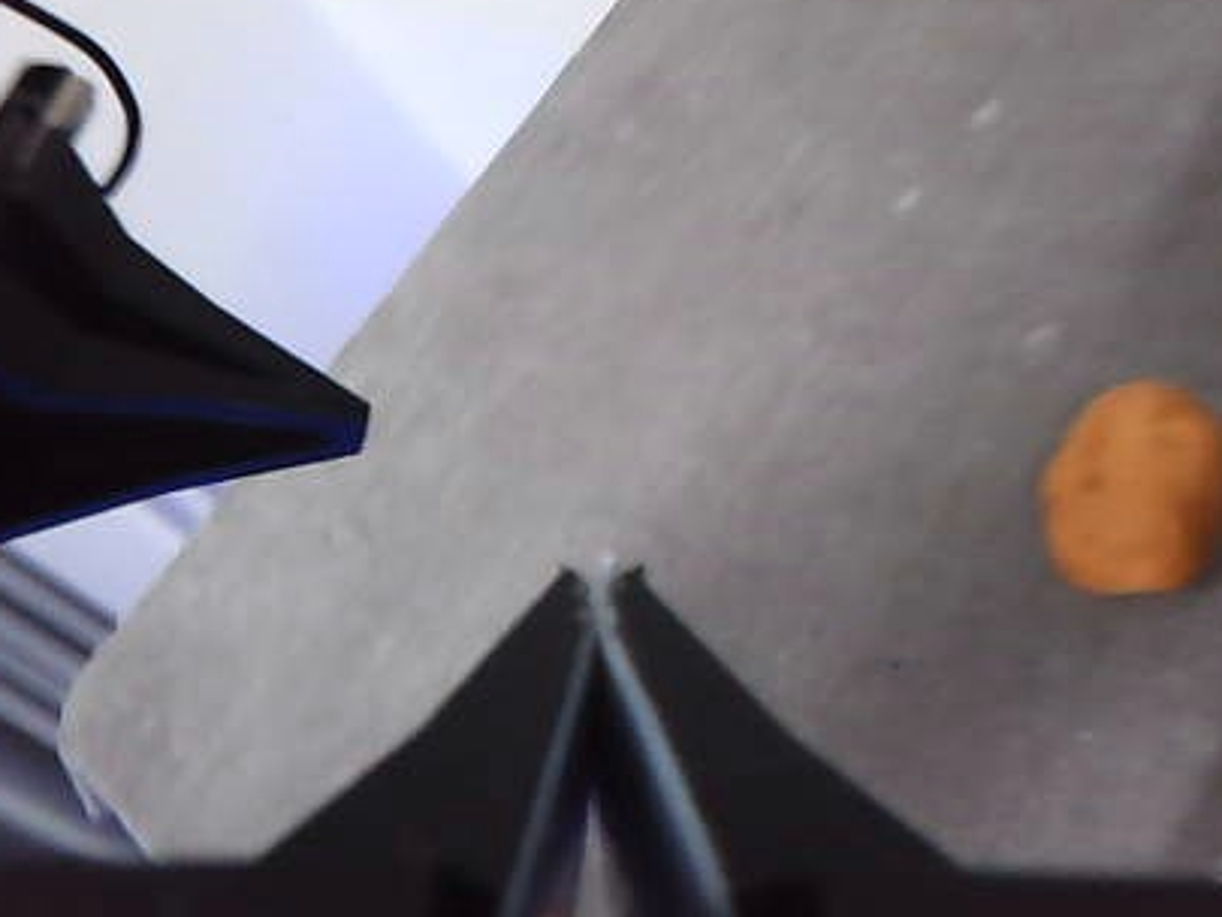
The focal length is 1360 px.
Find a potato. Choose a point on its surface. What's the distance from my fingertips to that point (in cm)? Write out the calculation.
Where the fingertips would meet: pixel (608, 598), depth ≈ 13.4 cm
Potato: pixel (1136, 487), depth ≈ 50.3 cm
Ahead = object depth - fingertip depth = 50.3 - 13.4 = 36.9 cm
Right of the fingertips ≈ 19.4 cm
Down from the fingertips ≈ 3.0 cm
Distance = √(ahead² + right² + down²) = √(36.9² + 19.4² + 3.0²) = 41.8 cm
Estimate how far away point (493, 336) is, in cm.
90.5
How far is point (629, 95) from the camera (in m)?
1.018
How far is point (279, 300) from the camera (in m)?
1.564
